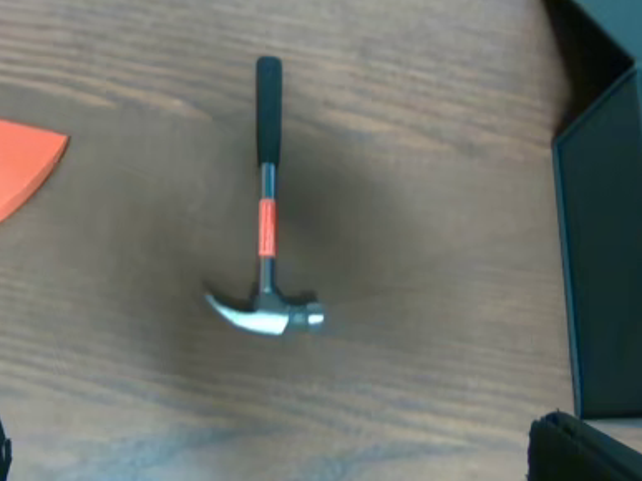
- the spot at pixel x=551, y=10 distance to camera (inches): 16.4
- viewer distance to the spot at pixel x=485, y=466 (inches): 11.6
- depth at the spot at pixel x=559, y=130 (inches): 14.9
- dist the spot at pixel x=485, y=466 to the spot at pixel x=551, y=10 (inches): 12.9
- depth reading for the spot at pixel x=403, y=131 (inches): 14.2
